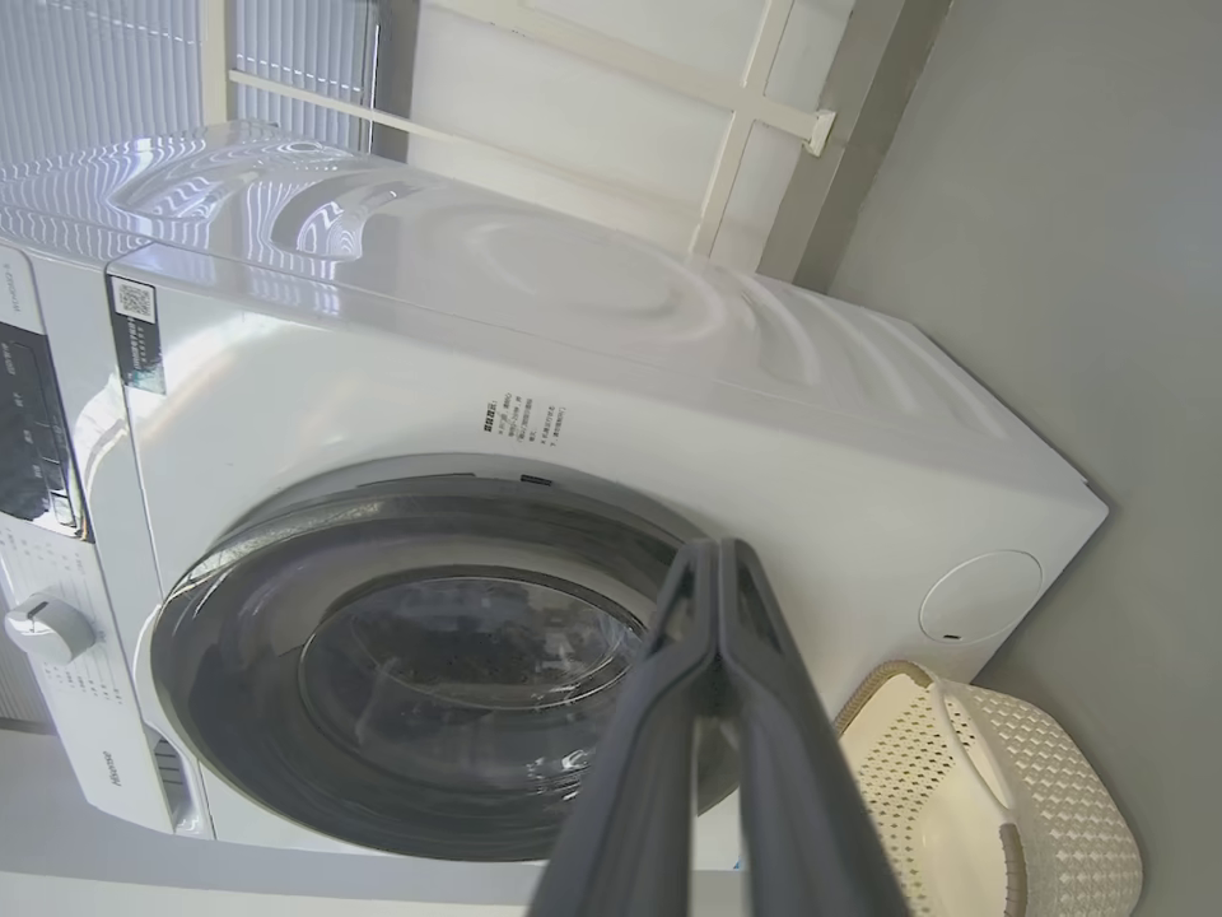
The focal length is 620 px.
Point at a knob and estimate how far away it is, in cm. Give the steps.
Pixel: (49, 628)
Edge pixels: (22, 602), (78, 655)
Size in the image = √((78 - 22)² + (655 - 602)²) = 77 px
Actual size ≈ 5.1 cm
Distance from the camera = focal length · actual size / size in the image = 620 · 5.1 / 77 = 41.1 cm
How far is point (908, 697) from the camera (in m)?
0.57
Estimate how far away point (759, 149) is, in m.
1.10
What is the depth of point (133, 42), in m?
0.90
